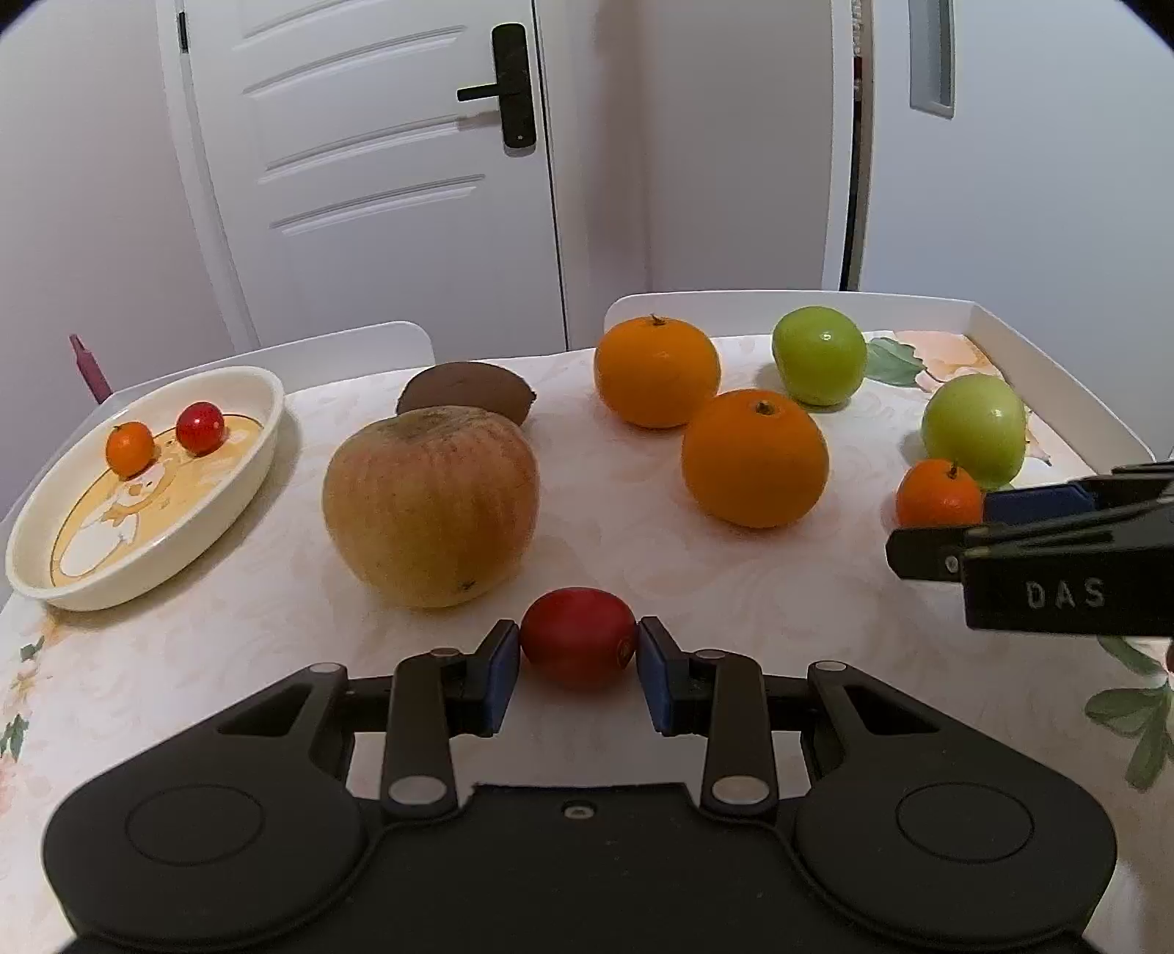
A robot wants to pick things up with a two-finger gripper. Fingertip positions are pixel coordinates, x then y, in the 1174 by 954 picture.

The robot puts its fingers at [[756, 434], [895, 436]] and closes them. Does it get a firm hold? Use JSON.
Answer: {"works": false, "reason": "finger_hits_object"}

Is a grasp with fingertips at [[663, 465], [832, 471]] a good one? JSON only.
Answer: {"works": true}

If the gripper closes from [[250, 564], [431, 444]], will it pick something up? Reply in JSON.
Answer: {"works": false, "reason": "slips"}

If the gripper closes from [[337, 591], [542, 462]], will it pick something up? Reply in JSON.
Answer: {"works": true}

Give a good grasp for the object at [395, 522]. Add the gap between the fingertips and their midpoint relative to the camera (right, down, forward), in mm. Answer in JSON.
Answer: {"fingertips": [[315, 539], [565, 486]], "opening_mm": 87, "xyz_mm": [-47, 1, 176]}

